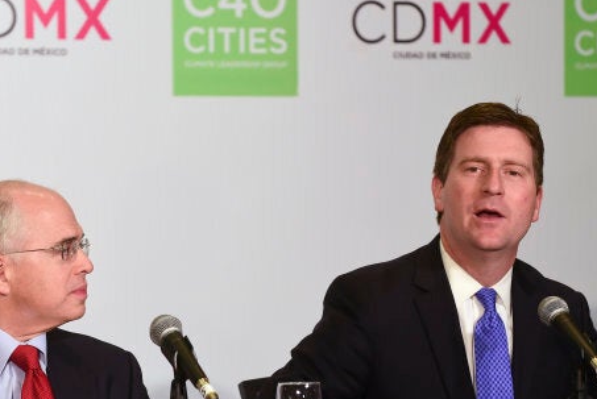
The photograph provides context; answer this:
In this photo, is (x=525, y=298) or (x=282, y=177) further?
(x=282, y=177)

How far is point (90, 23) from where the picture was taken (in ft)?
32.1

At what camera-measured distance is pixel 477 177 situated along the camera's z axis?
24.4ft

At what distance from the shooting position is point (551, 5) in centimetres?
1046

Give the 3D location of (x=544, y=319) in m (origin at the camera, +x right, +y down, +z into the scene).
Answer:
(0.54, 0.26, 6.19)

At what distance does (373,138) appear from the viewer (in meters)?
10.2

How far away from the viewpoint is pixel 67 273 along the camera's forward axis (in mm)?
6743

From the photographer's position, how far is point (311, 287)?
10.1 m

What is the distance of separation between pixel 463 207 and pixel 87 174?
106 inches

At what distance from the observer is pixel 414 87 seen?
10.3 m

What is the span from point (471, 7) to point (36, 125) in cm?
171

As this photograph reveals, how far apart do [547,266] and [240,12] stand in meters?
1.51

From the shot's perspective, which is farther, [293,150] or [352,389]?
[293,150]

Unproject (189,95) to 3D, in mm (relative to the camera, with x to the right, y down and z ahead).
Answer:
(-386, -368, 9955)

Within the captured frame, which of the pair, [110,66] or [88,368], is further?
[110,66]

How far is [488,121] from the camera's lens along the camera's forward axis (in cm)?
755

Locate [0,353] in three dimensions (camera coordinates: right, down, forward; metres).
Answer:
(-0.71, 0.37, 6.68)

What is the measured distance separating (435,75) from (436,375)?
328 centimetres

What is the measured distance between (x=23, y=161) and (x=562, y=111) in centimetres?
209

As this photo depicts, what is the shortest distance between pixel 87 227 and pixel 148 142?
1.25 ft

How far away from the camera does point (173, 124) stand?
9.93 meters
